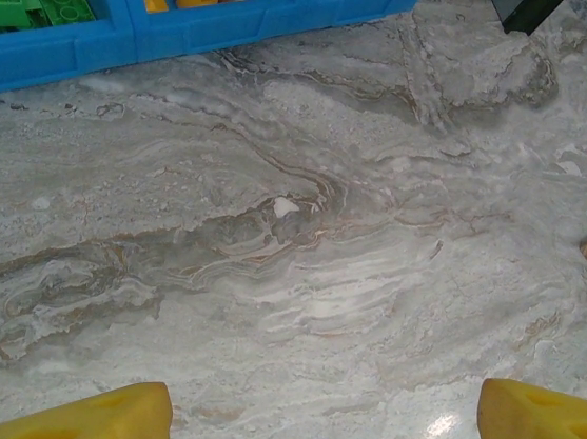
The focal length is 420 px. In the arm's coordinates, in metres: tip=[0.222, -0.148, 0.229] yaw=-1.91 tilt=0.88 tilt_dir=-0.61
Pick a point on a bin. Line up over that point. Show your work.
Bin: pixel (187, 38)
Spot straight below the gripper: (227, 415)
Gap right in the picture ≈ -0.061 m
Gap up in the picture ≈ 0.282 m
Picture right, in the arm's axes = (cos(yaw), sin(yaw)) = (cos(-1.91), sin(-1.91)) = (-0.333, -0.943)
Picture up, in the arm's axes = (-sin(yaw), cos(yaw)) = (0.943, -0.333)
Move = gap right × picture right + gap up × picture up = -0.061 × (-0.333, -0.943) + 0.282 × (0.943, -0.333) = (0.286, -0.036) m
Target = tip + move = (0.222, -0.148) + (0.286, -0.036) = (0.508, -0.184) m
Length of the move = √(0.286² + (-0.036)²) = 0.288 m
Lined up before the move (within 0.02 m)? 0.288 ≥ 0.02, so no
